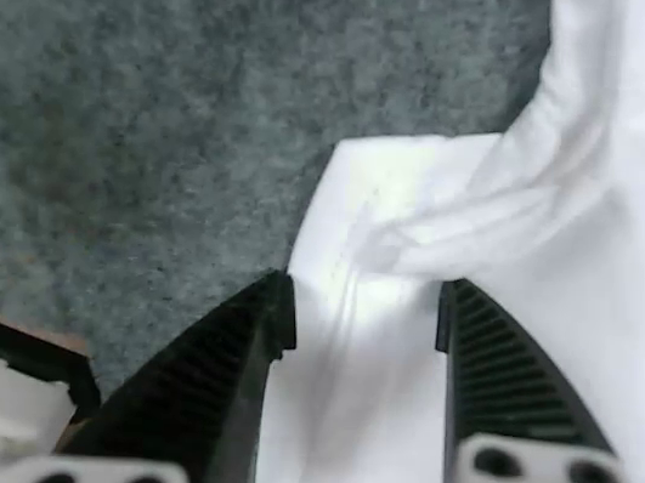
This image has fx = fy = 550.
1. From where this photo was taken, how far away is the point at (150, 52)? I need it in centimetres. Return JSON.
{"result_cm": 9.7}
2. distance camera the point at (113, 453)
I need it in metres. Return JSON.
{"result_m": 0.081}
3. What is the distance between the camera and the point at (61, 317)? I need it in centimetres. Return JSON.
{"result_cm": 13.1}
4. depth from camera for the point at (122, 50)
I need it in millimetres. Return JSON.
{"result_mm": 97}
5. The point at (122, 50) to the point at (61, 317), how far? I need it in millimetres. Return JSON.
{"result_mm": 67}
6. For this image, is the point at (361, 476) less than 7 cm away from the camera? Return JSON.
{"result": false}
